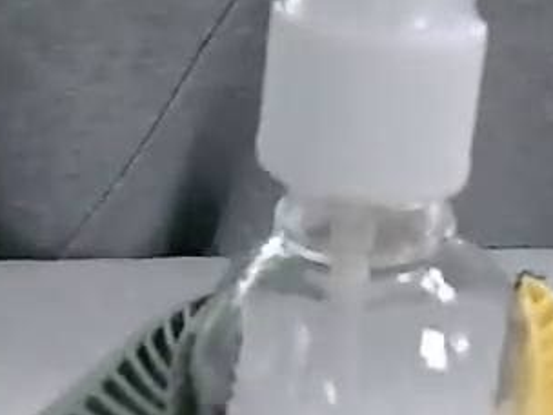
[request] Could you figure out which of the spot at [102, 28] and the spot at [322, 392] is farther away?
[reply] The spot at [102, 28].
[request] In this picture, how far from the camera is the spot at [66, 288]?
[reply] Approximately 14.3 inches.
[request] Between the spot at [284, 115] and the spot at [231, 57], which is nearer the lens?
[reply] The spot at [284, 115].
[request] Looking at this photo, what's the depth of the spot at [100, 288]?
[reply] Approximately 14.3 inches.
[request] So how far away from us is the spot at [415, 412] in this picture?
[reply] Approximately 3.7 inches.
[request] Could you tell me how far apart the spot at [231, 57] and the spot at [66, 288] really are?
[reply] Approximately 4.8 inches.
